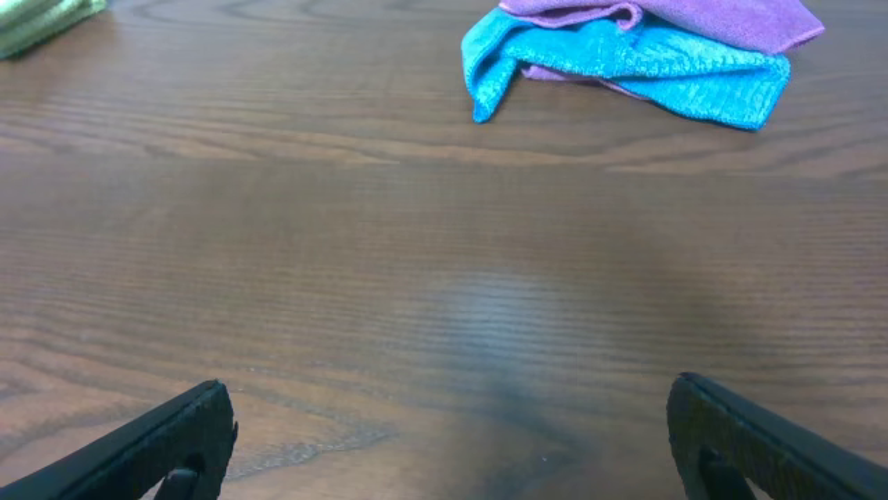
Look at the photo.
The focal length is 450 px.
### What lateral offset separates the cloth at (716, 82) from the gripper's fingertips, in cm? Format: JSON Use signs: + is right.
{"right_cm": 19.5}

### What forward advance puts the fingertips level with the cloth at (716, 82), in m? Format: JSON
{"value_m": 0.267}

